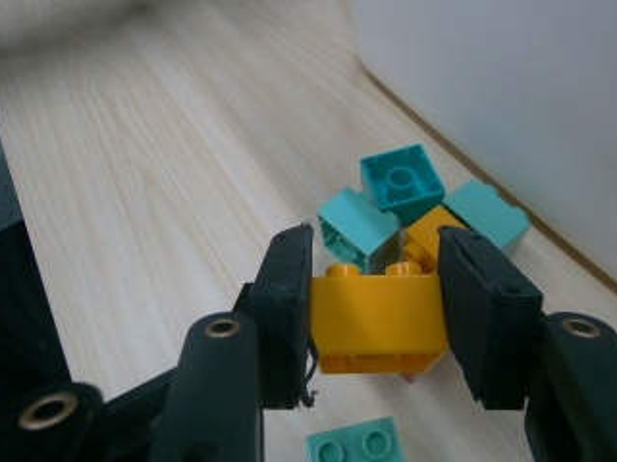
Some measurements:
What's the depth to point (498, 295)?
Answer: 70 millimetres
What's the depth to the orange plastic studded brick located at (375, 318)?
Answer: 98 millimetres
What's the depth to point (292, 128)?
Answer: 252 millimetres
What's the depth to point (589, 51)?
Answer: 119 millimetres
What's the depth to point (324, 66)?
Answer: 280 millimetres
